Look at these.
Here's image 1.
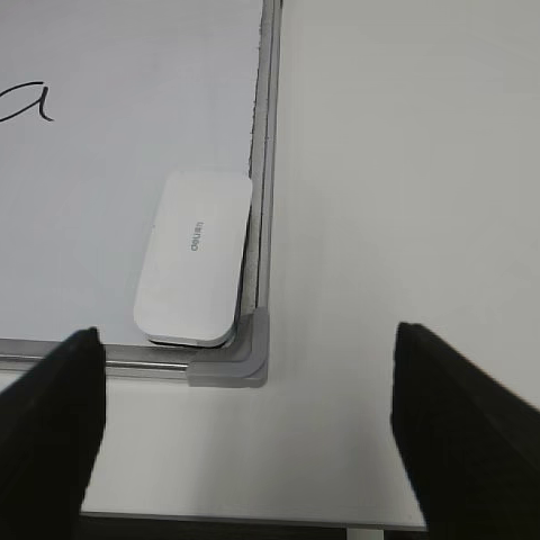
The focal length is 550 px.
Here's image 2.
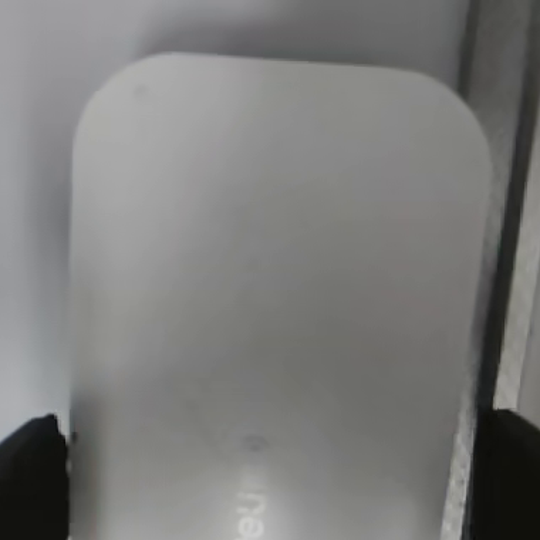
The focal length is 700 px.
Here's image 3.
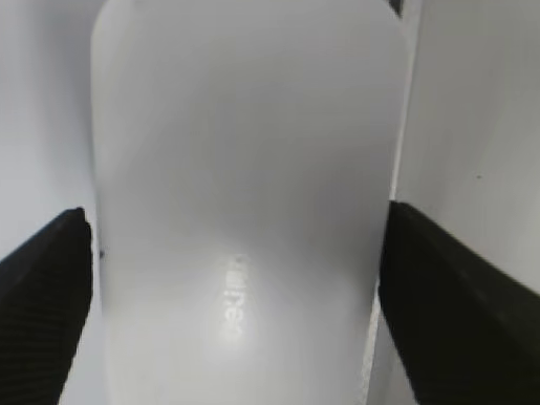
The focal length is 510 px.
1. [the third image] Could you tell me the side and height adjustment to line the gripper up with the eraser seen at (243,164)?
Right 0.2 cm, then up 2.4 cm.
